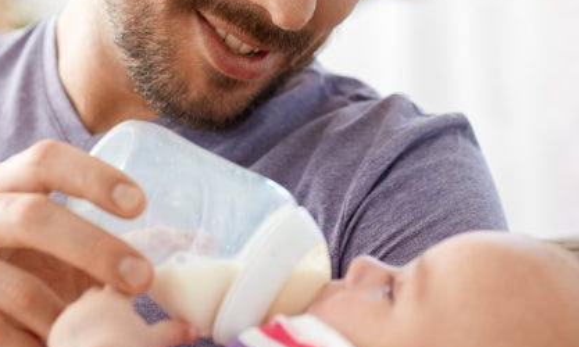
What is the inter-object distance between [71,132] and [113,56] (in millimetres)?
114

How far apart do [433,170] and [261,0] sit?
0.24 meters

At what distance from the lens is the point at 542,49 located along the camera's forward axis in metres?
3.38

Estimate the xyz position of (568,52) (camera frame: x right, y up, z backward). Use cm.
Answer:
(81, 35, -359)

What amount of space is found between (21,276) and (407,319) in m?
0.27

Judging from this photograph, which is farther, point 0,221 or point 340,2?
point 340,2

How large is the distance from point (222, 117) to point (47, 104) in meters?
0.21

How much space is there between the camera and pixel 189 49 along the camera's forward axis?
1.31 m

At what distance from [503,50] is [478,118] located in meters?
0.20

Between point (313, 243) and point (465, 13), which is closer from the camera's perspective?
point (313, 243)

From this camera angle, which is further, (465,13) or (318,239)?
(465,13)

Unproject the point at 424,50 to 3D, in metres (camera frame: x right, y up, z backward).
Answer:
(0.37, 0.34, -3.35)

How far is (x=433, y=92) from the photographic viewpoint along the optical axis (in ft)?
11.0

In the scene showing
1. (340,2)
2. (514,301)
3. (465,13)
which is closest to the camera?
(514,301)

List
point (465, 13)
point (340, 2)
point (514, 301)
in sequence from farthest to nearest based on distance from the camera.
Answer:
point (465, 13) > point (340, 2) > point (514, 301)

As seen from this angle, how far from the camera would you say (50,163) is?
833 millimetres

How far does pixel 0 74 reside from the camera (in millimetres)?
1435

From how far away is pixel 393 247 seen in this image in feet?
3.80

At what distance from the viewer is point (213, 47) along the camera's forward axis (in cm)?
130

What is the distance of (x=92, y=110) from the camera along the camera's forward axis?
4.52 ft

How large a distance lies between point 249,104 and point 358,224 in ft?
0.65

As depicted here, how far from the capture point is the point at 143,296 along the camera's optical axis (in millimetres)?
1170

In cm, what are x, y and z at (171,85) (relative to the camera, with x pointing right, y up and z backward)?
(-13, 10, -132)
